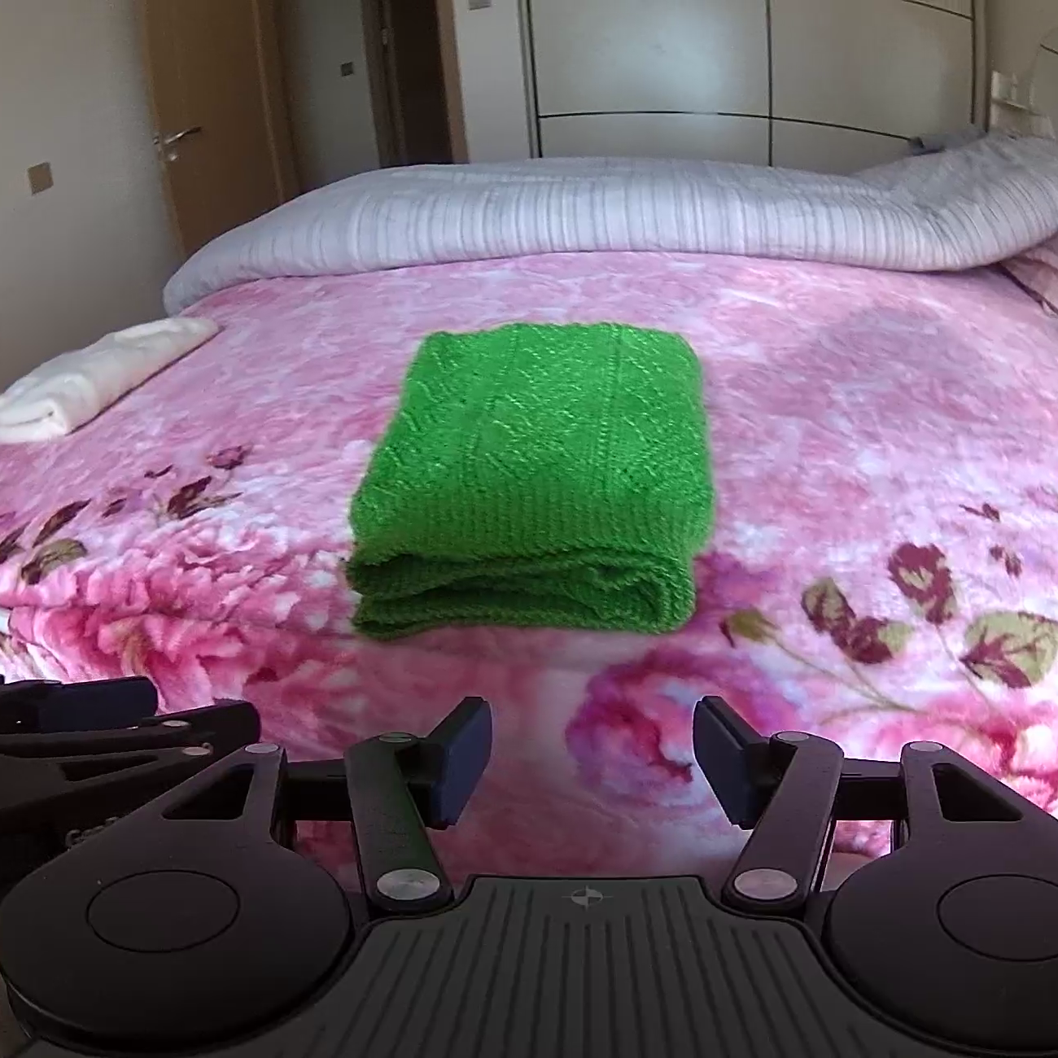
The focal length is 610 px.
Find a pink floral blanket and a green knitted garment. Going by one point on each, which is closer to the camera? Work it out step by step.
Pink floral blanket: pixel (872, 455), depth ≈ 38.2 cm
Green knitted garment: pixel (539, 482), depth ≈ 28.7 cm
Depths: 28.7 < 38.2
Closer: green knitted garment
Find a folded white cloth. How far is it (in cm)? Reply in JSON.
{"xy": [92, 378], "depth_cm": 51.9}
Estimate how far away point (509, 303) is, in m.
0.699
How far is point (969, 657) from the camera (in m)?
0.244
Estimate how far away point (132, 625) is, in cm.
27.8
